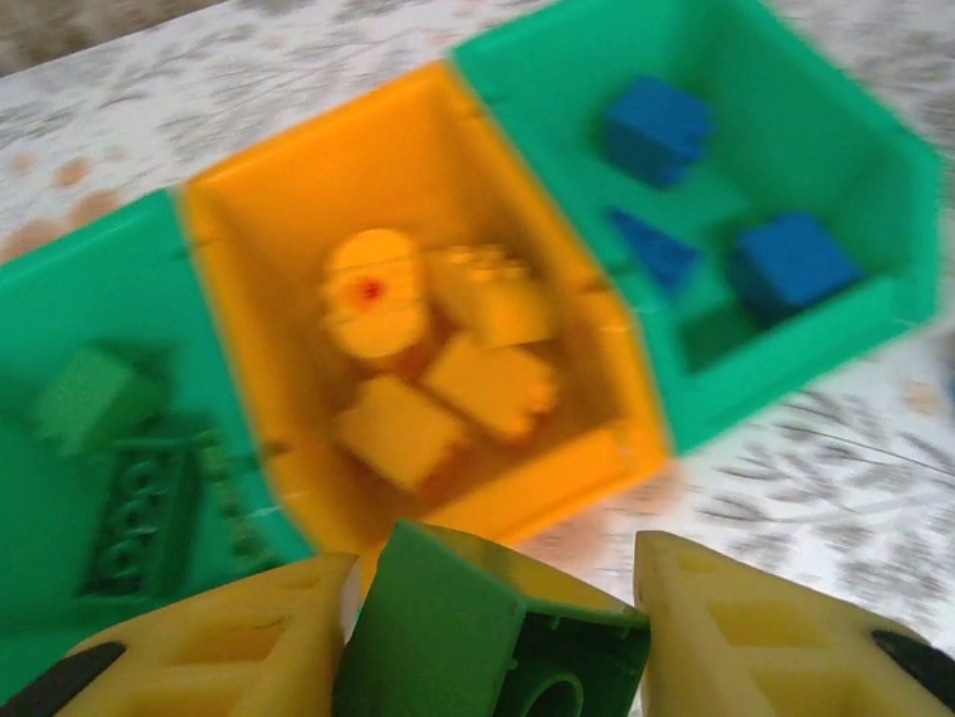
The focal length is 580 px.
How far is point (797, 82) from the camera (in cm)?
22.1
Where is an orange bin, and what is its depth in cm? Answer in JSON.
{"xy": [412, 160], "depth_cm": 26.3}
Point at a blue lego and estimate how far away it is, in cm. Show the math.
Pixel: (658, 126)
Edge pixels: (609, 109), (701, 155)
Span in the image = √((701 - 609)² + (155 - 109)²) = 103 px
True span ≈ 4.8 cm
Distance from the camera = focal length · true span / span in the image = 580 · 4.8 / 103 = 27.0 cm
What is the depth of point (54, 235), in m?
0.33
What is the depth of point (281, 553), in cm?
18.2
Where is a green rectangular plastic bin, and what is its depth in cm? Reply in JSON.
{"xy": [800, 142], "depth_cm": 23.3}
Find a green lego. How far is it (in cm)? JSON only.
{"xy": [472, 631], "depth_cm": 7.0}
